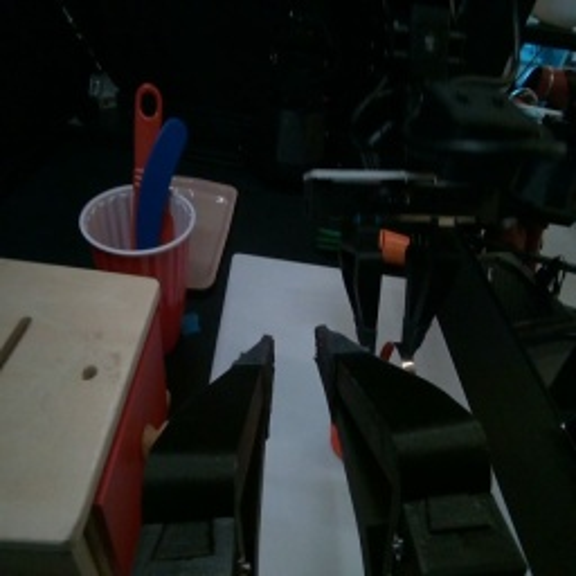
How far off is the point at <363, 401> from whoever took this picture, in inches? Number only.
3.6

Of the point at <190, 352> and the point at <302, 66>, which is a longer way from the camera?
point at <302, 66>

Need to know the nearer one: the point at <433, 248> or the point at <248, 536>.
point at <248, 536>

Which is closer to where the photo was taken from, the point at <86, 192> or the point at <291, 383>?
point at <291, 383>

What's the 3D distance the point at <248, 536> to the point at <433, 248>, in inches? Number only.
8.4

